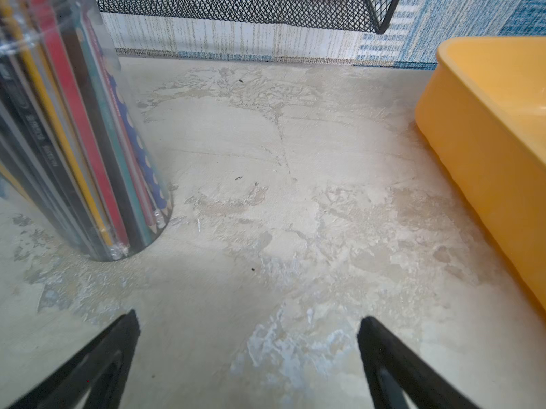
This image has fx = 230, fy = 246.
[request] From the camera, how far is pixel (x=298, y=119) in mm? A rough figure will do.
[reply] 266
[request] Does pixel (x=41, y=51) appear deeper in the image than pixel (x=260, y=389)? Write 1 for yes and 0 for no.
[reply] 0
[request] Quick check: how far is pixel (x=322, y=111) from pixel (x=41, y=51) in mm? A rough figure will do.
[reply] 255
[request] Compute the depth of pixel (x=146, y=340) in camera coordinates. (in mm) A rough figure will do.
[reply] 136
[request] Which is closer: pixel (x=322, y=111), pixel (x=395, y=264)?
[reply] pixel (x=395, y=264)
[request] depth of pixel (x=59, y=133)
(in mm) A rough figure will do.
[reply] 91
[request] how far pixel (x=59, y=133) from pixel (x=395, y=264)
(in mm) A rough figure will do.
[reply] 217
